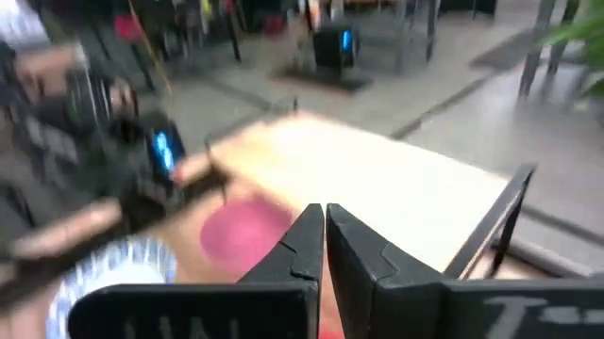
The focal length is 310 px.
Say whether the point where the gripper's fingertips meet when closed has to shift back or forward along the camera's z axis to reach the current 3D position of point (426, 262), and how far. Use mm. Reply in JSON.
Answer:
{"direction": "forward", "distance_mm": 181}

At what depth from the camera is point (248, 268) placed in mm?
453

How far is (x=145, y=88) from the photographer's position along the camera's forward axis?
4.06m

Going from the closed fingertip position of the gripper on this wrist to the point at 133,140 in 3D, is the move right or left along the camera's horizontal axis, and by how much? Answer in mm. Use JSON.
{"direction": "left", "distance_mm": 249}

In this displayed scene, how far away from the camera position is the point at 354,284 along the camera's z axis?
7.3 centimetres

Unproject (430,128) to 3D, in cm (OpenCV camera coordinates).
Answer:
(98.9, -31.1, 232.9)

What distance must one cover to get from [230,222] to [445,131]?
6.992ft

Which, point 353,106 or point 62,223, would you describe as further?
point 353,106

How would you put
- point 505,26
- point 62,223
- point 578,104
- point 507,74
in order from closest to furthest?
point 62,223
point 578,104
point 507,74
point 505,26

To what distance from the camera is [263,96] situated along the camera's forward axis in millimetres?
3327

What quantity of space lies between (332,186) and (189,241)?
316mm

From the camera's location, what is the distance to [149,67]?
14.136ft

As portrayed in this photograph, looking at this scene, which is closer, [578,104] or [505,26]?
[578,104]

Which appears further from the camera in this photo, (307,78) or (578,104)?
(307,78)

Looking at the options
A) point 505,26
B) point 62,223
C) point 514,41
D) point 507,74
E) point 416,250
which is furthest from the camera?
point 505,26

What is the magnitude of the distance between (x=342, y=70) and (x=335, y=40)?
0.34 metres

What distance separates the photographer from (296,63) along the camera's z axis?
13.452 ft

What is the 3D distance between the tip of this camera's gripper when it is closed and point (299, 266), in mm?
47

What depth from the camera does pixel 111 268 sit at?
0.53 meters

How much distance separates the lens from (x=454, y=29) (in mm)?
4279

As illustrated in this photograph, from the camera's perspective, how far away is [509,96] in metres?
2.54

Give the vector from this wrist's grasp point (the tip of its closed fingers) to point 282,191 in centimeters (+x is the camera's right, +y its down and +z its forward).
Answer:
(-3.4, 1.1, 30.3)

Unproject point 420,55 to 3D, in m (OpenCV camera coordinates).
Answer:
(1.420, -1.355, 3.623)

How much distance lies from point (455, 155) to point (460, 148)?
0.10 meters

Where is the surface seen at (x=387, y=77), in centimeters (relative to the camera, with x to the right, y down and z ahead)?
(92.9, -98.2, 328.3)

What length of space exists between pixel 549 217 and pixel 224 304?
1914 mm

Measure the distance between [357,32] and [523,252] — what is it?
372.9 cm
